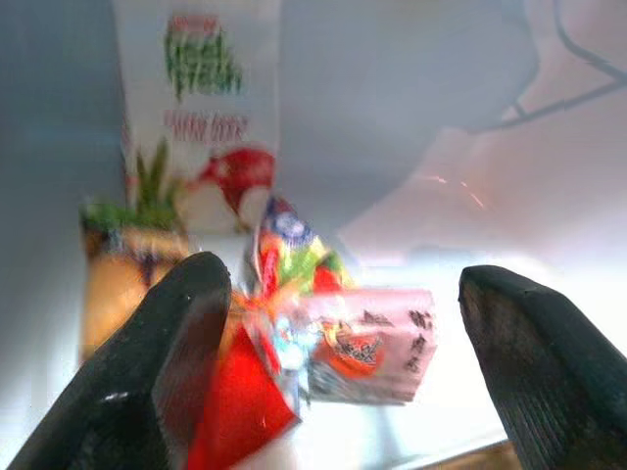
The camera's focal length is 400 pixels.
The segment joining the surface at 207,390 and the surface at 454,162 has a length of 29.3cm.
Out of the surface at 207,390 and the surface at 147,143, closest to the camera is the surface at 207,390.
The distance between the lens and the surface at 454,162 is 32.6cm.
